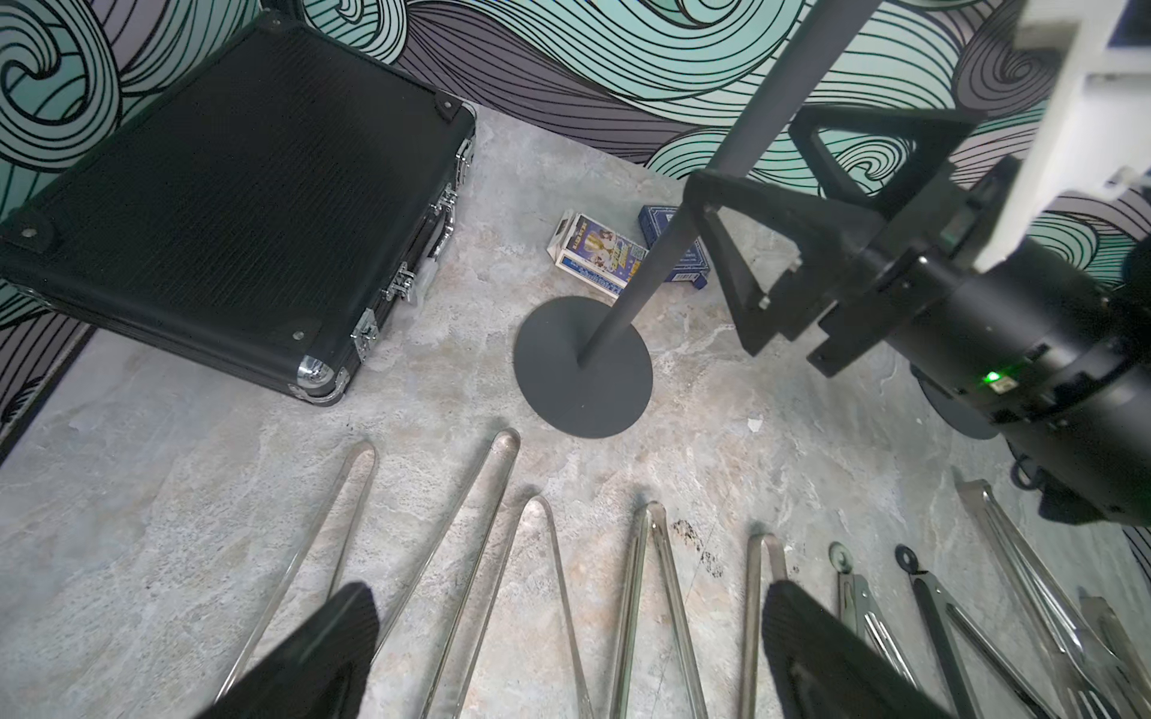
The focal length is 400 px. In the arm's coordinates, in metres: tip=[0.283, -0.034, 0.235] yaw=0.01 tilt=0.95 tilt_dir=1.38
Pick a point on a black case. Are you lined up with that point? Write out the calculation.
Black case: at (237, 233)
Going straight down, the gripper lands at: (478, 583)
Offset right in the picture ≈ -0.202 m
Offset up in the picture ≈ 0.217 m
Picture right, in the arm's axes = (cos(yaw), sin(yaw)) = (cos(0.01), sin(0.01)) = (1.000, 0.010)
Picture up, in the arm's axes = (-sin(yaw), cos(yaw)) = (-0.010, 1.000)
Move = offset right × picture right + offset up × picture up = -0.202 × (1.000, 0.010) + 0.217 × (-0.010, 1.000) = (-0.204, 0.215) m
Target = tip + move = (0.283, -0.034) + (-0.204, 0.215) = (0.079, 0.181) m
Length of the move = √((-0.204)² + 0.215²) = 0.296 m
Lined up (within 0.02 m)? 0.296 ≥ 0.02, so no
